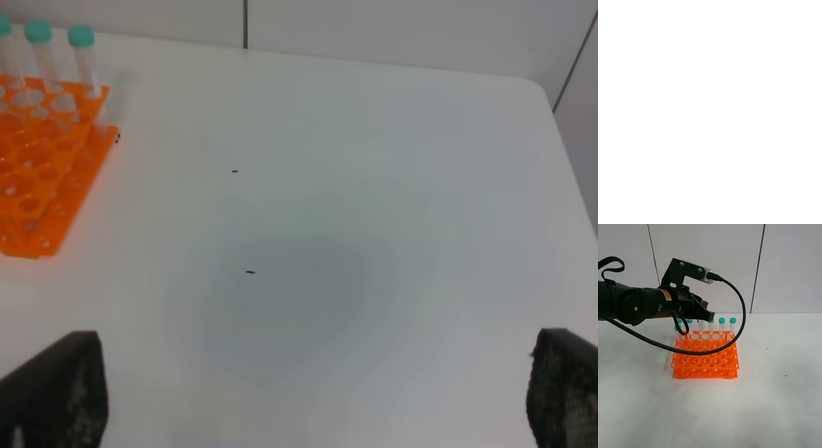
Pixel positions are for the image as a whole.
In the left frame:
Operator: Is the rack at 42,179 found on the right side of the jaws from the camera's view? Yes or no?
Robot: No
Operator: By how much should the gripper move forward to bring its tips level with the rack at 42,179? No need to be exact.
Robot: 0.34 m
